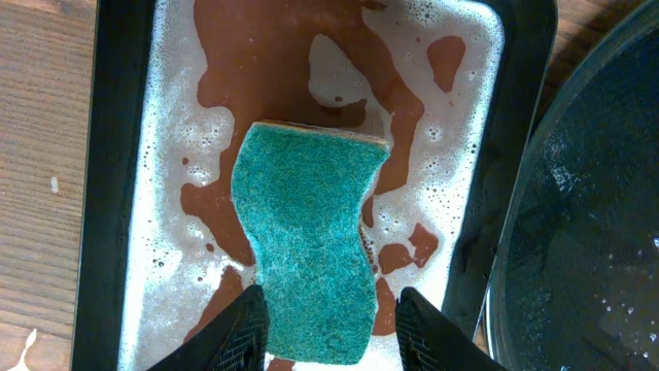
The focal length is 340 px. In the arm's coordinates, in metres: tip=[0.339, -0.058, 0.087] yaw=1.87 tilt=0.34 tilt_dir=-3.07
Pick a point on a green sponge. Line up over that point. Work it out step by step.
Green sponge: pixel (307, 237)
Spot straight below the gripper: (319, 239)
Error right in the picture ≈ -0.006 m
Error up in the picture ≈ 0.001 m
Picture right, in the arm's axes = (cos(yaw), sin(yaw)) = (cos(1.87), sin(1.87)) = (-0.295, 0.956)
Picture up, in the arm's axes = (-sin(yaw), cos(yaw)) = (-0.956, -0.295)
Move = error right × picture right + error up × picture up = -0.006 × (-0.295, 0.956) + 0.001 × (-0.956, -0.295) = (0.001, -0.006) m
Target = tip + move = (0.339, -0.058) + (0.001, -0.006) = (0.340, -0.064) m
Distance to move = √(0.001² + (-0.006)²) = 0.006 m
Already lined up (within 0.02 m)? 0.006 < 0.02, so yes
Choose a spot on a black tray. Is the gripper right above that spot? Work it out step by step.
Black tray: pixel (109, 155)
Spot straight below the gripper: (319, 239)
Error right in the picture ≈ -0.104 m
Error up in the picture ≈ 0.038 m
Picture right, in the arm's axes = (cos(yaw), sin(yaw)) = (cos(1.87), sin(1.87)) = (-0.295, 0.956)
Picture up, in the arm's axes = (-sin(yaw), cos(yaw)) = (-0.956, -0.295)
Move = error right × picture right + error up × picture up = -0.104 × (-0.295, 0.956) + 0.038 × (-0.956, -0.295) = (-0.006, -0.111) m
Target = tip + move = (0.339, -0.058) + (-0.006, -0.111) = (0.333, -0.169) m
Distance to move = √((-0.006)² + (-0.111)²) = 0.111 m
Lined up (within 0.02 m)? 0.111 ≥ 0.02, so no
